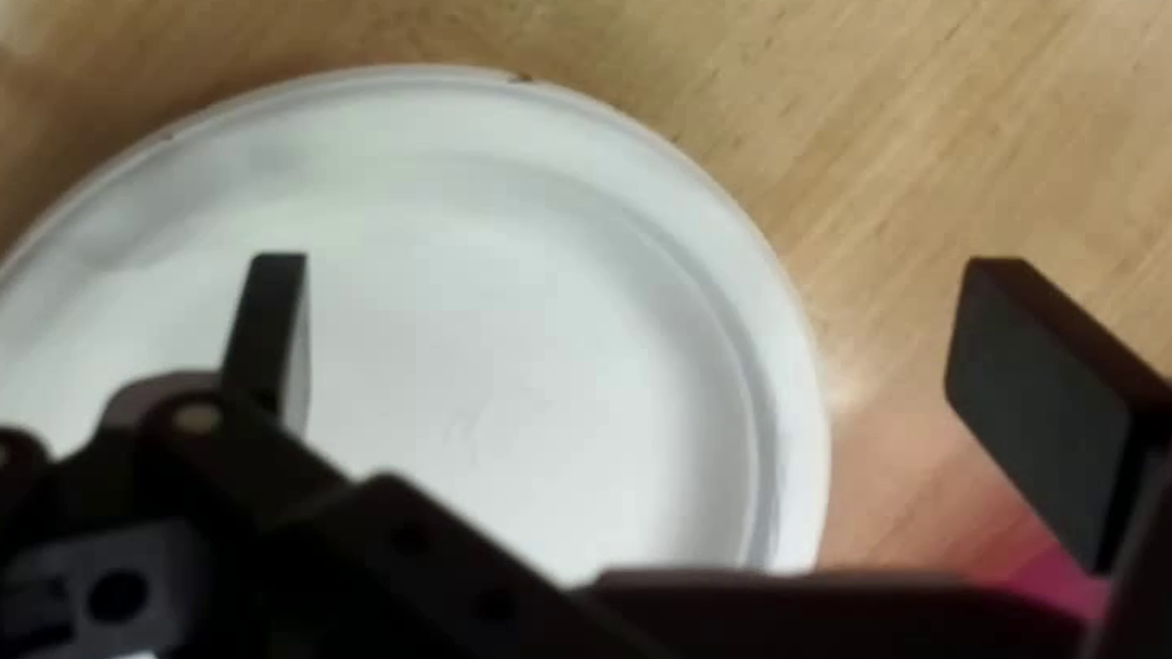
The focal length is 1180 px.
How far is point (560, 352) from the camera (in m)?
0.196
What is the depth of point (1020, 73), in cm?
21.2
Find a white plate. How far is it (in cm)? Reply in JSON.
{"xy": [563, 356], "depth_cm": 19.7}
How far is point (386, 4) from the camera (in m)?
0.181
